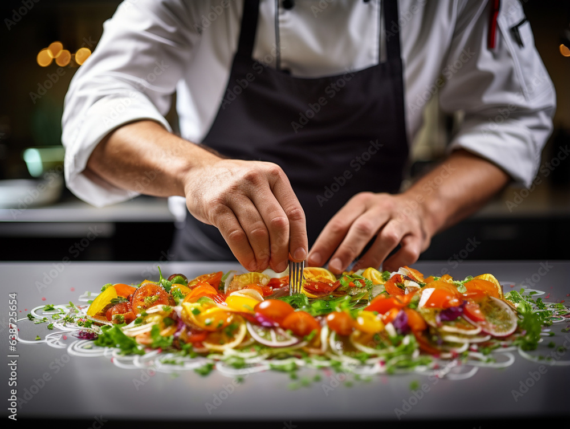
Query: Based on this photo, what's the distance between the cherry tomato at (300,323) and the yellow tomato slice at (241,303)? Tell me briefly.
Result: About 2.9 in apart.
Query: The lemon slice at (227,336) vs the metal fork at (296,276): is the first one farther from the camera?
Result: no
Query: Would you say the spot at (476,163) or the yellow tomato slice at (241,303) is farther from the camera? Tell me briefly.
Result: Probably the spot at (476,163).
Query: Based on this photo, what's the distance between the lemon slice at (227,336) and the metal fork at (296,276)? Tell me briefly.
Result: Somewhere around 6.0 in.
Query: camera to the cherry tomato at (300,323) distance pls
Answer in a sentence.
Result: That's 25.3 in.
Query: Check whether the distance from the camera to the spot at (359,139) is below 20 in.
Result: no
